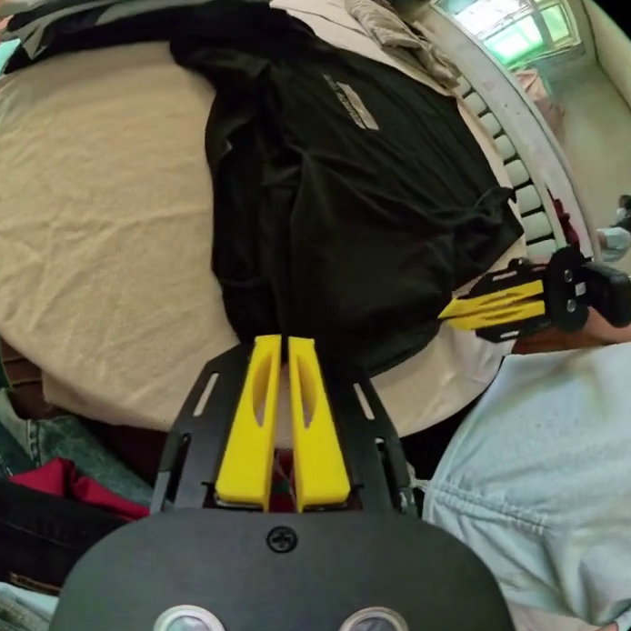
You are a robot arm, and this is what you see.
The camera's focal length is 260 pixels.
farther of the spot at (449, 269) and the spot at (225, 311): the spot at (449, 269)
the spot at (220, 182) or the spot at (59, 359) farther away: the spot at (220, 182)
camera-nearest of the spot at (456, 378) and the spot at (353, 525): the spot at (353, 525)
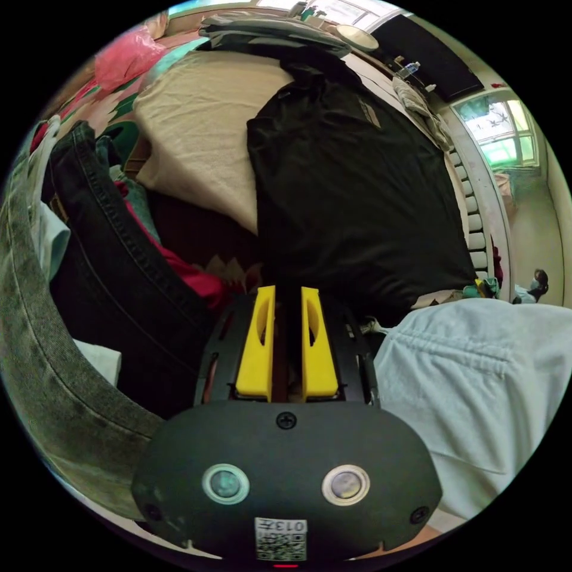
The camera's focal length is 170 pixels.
farther of the spot at (390, 289) and the spot at (312, 185): the spot at (390, 289)
the spot at (190, 356) or the spot at (377, 162) farther away: the spot at (377, 162)
camera-nearest of the spot at (346, 199) and the spot at (270, 157): the spot at (270, 157)
